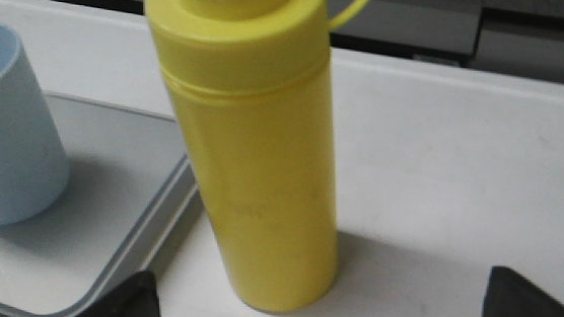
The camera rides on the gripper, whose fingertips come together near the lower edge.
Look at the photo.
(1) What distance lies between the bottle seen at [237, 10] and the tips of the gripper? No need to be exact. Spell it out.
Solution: four inches
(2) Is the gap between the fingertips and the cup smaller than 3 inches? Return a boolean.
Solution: false
